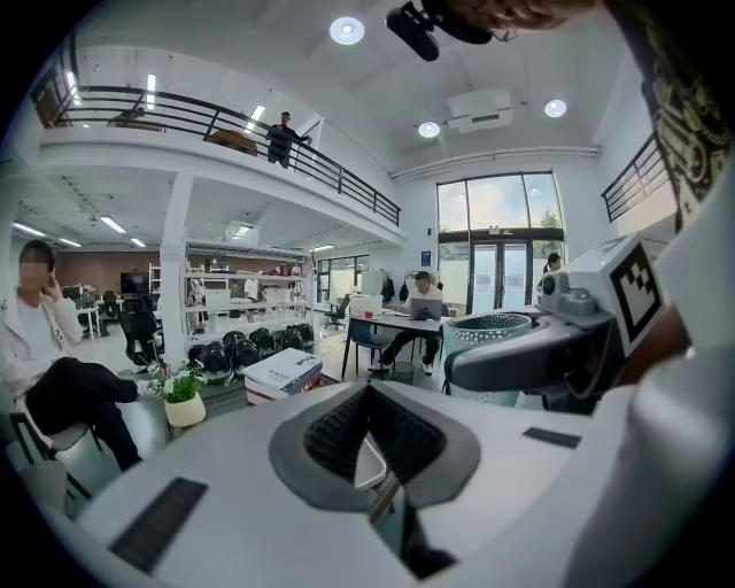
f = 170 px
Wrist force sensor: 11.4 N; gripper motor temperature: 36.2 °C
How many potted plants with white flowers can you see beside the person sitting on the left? One
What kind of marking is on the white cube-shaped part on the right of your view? It has a black square marker with a blocky white pattern inside.
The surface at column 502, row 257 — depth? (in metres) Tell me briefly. 3.83 meters or so.
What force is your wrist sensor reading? 11.4 N
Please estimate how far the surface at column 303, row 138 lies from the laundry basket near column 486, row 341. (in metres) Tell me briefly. Straight line: 4.16 meters.
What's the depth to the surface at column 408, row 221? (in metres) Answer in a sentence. I'd estimate 5.18 meters.
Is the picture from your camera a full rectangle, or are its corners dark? The corners are dark
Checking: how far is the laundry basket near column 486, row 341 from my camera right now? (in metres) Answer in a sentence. It's 0.10 meters away.
